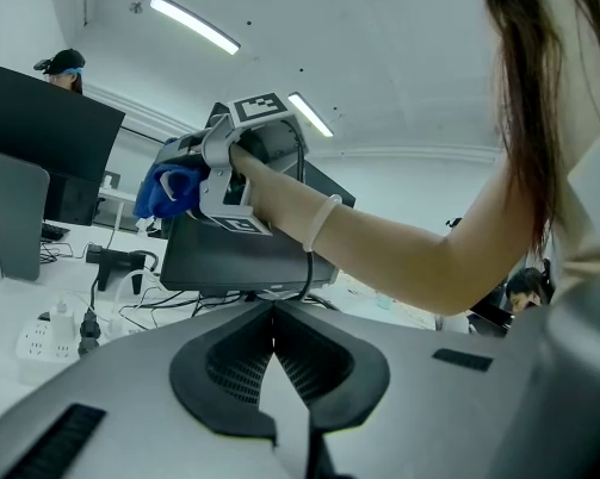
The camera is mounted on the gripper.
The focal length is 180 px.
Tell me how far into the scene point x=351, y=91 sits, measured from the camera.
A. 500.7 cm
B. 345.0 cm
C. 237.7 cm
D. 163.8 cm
C.

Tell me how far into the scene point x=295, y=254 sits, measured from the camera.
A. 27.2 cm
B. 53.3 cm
B.

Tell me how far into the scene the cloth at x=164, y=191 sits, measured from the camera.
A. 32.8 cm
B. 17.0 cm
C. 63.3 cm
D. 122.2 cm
B.

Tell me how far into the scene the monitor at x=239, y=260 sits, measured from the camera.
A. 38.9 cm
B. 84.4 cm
A.

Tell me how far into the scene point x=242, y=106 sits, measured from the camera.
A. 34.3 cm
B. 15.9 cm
B.

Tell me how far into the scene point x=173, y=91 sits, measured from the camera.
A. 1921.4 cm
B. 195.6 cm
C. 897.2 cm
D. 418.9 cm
B.

